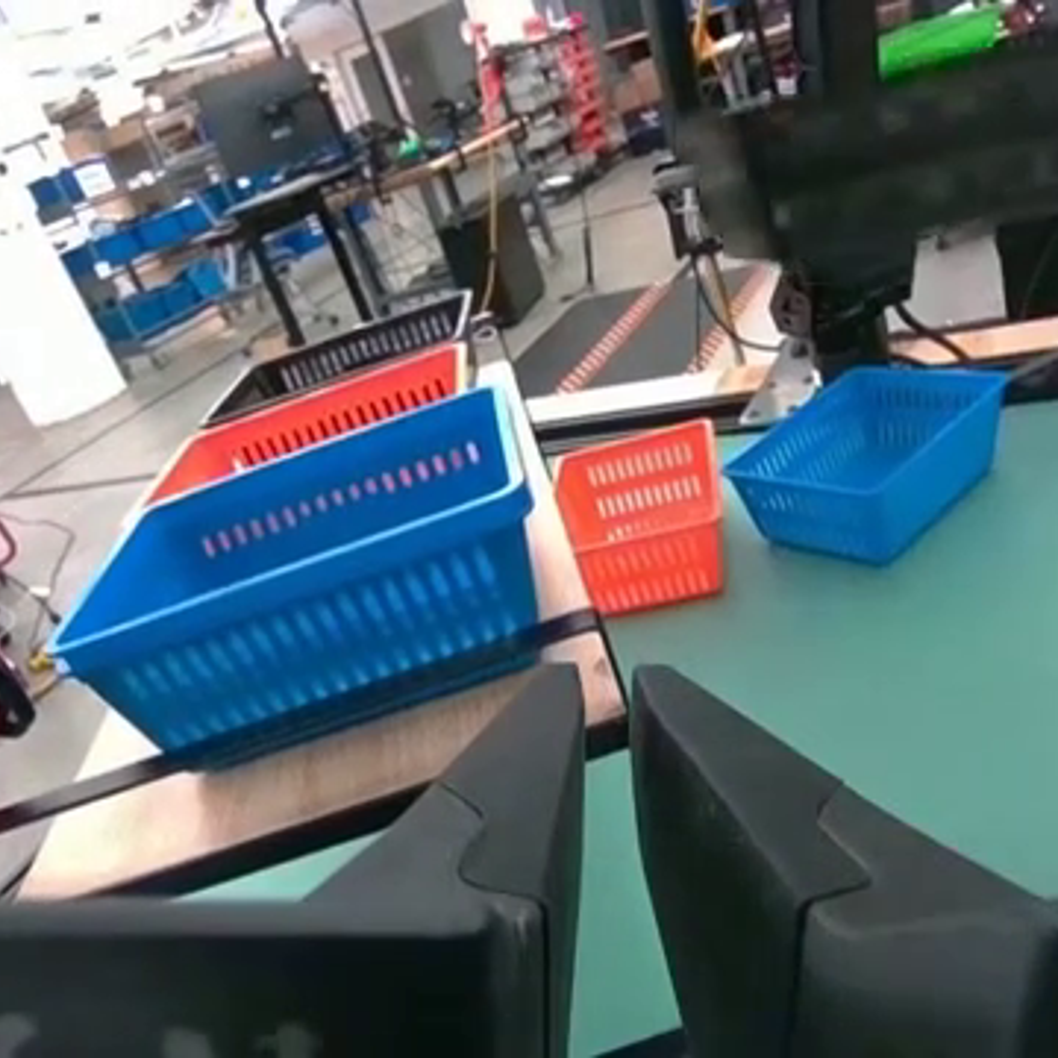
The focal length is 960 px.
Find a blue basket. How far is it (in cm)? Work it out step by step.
Location: (853, 498)
Endpoints: (773, 539), (991, 373)
Span in pixels = sqrt((991 - 773)^2 + (539 - 373)^2) = 274 px
True span: about 16.2 cm
Depth = focal length * true span / span in pixels = 960 * 16.2 / 274 = 56.8 cm
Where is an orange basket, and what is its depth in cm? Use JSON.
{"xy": [639, 486], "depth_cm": 67.1}
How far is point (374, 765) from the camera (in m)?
0.275
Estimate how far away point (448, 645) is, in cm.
26.7
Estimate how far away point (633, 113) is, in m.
4.778
